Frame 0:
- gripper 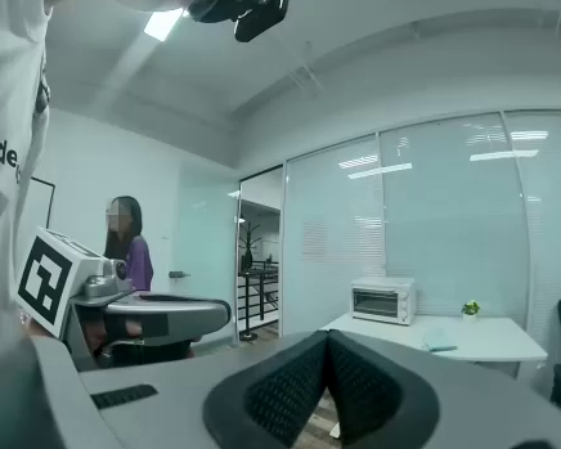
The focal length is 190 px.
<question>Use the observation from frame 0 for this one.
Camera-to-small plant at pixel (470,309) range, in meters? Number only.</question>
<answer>0.75</answer>
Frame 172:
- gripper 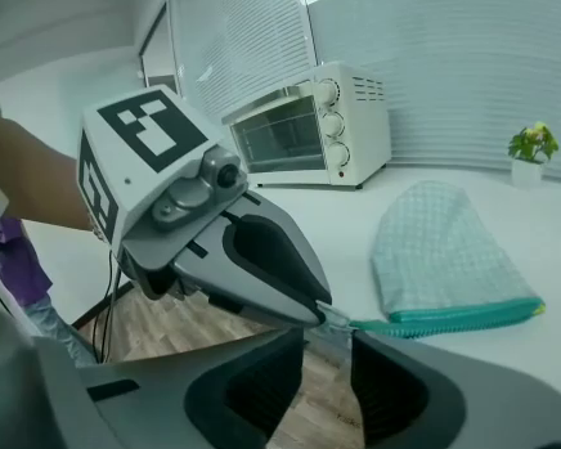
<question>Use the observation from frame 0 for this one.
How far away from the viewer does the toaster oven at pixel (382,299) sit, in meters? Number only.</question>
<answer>1.05</answer>
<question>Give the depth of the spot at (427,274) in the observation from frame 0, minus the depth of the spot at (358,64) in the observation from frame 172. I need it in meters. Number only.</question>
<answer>0.59</answer>
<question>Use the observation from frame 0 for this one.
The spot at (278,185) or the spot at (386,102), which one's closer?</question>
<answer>spot at (386,102)</answer>
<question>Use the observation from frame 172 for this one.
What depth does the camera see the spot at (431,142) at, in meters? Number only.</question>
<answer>0.45</answer>
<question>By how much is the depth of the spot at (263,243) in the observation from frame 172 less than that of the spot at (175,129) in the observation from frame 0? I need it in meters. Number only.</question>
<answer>2.16</answer>
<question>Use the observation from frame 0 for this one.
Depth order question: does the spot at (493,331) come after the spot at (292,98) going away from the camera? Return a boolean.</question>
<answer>false</answer>
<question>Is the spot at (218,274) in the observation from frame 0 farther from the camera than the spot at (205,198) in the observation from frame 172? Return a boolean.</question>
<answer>true</answer>
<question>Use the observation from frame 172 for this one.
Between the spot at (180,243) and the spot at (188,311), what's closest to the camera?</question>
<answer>spot at (180,243)</answer>
